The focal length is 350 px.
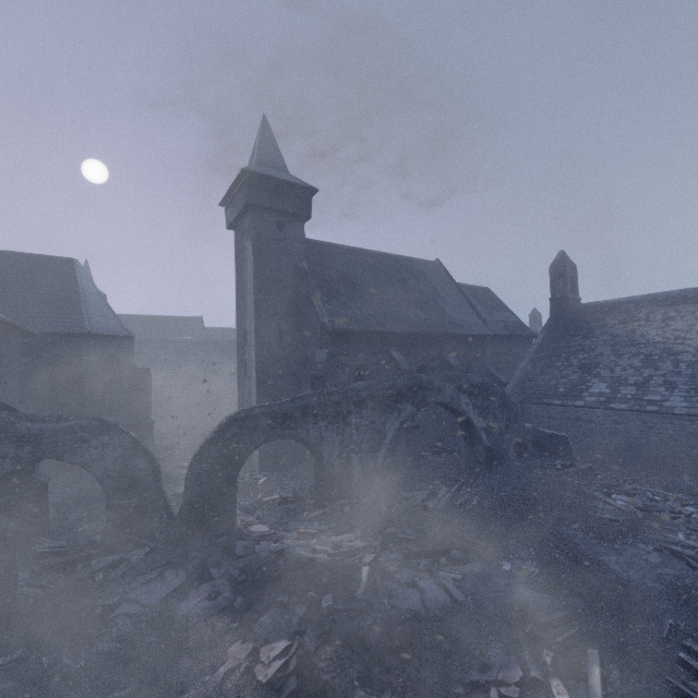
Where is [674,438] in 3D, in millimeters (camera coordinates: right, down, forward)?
(14524, 4014, 15570)

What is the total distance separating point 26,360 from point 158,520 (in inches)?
503

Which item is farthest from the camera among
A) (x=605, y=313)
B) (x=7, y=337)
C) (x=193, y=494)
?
(x=605, y=313)

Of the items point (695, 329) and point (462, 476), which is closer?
point (462, 476)

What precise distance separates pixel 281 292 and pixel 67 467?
45.8 feet

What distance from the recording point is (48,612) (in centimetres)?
755

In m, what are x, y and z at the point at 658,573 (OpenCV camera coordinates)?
(7.60, 5.51, 8.58)

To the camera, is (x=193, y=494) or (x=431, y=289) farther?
(x=431, y=289)

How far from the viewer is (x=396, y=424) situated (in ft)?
45.9

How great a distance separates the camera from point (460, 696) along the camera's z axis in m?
5.26

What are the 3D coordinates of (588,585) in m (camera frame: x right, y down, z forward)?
(5.50, 5.43, 8.02)

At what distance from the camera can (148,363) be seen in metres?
35.5

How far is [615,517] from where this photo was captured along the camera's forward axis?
11250 mm

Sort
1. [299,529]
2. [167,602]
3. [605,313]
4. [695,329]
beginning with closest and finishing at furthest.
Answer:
[167,602] → [299,529] → [695,329] → [605,313]

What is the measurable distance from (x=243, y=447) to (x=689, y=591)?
11439mm

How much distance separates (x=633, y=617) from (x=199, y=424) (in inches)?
1219

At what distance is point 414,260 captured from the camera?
86.7ft

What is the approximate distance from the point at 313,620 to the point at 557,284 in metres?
26.6

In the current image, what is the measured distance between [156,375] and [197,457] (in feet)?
92.6

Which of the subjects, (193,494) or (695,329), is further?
(695,329)

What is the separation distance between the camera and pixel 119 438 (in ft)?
34.4

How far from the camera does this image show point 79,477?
1606 centimetres

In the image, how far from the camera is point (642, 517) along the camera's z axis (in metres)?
11.0
